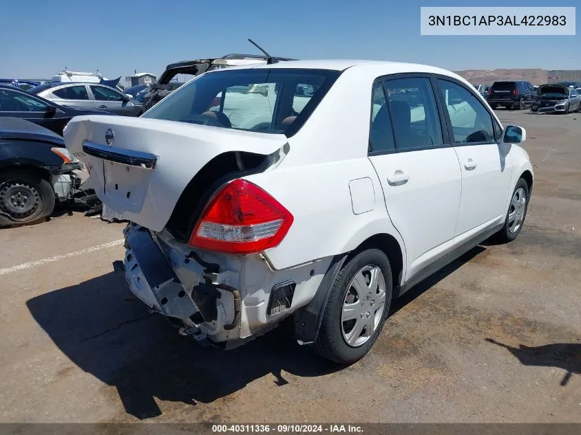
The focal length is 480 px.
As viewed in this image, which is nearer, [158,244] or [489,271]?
[158,244]

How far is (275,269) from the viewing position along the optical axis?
2.35m

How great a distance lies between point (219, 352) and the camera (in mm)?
3211

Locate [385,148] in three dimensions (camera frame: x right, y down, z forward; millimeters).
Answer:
(606, -442, 3025)

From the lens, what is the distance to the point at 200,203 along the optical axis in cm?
237

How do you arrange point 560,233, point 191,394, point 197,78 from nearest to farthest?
point 191,394
point 197,78
point 560,233

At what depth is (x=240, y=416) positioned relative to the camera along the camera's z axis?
8.50 feet

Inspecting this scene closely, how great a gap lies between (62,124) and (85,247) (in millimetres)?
5077

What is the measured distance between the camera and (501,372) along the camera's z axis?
9.76ft

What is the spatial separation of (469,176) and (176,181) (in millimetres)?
2467

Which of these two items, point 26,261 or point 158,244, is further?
point 26,261

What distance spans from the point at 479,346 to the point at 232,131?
2215 millimetres

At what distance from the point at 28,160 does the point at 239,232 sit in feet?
15.1

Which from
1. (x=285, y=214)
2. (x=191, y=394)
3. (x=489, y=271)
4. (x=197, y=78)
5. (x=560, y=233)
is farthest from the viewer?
(x=560, y=233)

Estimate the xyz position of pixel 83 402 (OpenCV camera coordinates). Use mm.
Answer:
(-1176, 1052, 2704)

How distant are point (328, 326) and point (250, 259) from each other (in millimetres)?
719

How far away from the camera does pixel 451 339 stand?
335 cm

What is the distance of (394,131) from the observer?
3158 millimetres

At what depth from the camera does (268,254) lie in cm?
230

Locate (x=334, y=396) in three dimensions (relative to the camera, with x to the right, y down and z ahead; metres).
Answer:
(0.25, 1.04, 2.75)

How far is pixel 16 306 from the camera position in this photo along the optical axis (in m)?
3.83

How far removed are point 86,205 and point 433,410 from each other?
5.56 m
